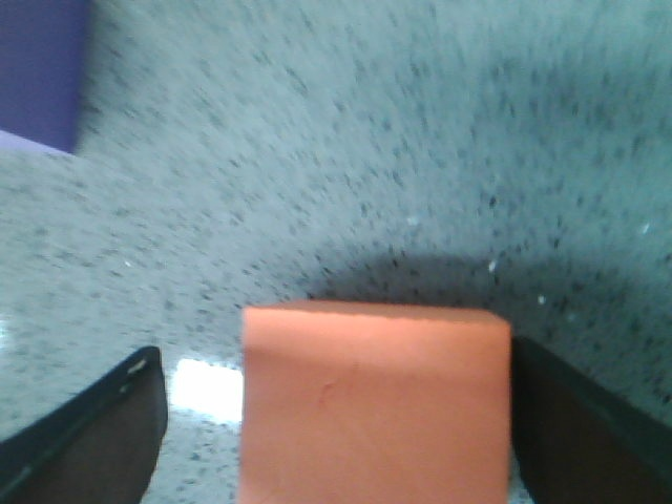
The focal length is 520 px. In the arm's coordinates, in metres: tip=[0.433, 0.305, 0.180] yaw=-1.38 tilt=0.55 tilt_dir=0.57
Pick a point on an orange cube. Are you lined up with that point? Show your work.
Orange cube: pixel (375, 404)
Going straight down, the gripper lands at: (345, 381)
Gap right in the image ≈ 0.006 m
Gap up in the image ≈ -0.004 m
Image right, in the arm's axes = (cos(yaw), sin(yaw)) = (cos(-1.38), sin(-1.38)) = (0.190, -0.982)
Image up, in the arm's axes = (-sin(yaw), cos(yaw)) = (0.982, 0.190)
Move = gap right * image right + gap up * image up = 0.006 * (0.190, -0.982) + (-0.004) * (0.982, 0.190) = (-0.003, -0.007) m
Goal = tip + move = (0.433, 0.305) + (-0.003, -0.007) = (0.430, 0.298) m
Length of the move = sqrt((-0.003)^2 + (-0.007)^2) = 0.008 m
Lined up (within 0.02 m)? 0.008 < 0.02, so yes
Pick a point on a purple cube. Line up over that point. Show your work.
Purple cube: pixel (43, 72)
Going straight down, the gripper lands at: (345, 381)
Gap right in the image ≈ -0.104 m
Gap up in the image ≈ 0.098 m
Image right, in the arm's axes = (cos(yaw), sin(yaw)) = (cos(-1.38), sin(-1.38)) = (0.190, -0.982)
Image up, in the arm's axes = (-sin(yaw), cos(yaw)) = (0.982, 0.190)
Move = gap right * image right + gap up * image up = -0.104 * (0.190, -0.982) + 0.098 * (0.982, 0.190) = (0.076, 0.121) m
Goal = tip + move = (0.433, 0.305) + (0.076, 0.121) = (0.509, 0.426) m
Length of the move = sqrt(0.076^2 + 0.121^2) = 0.143 m
Lined up before moving (within 0.02 m)? 0.143 >= 0.02, so no
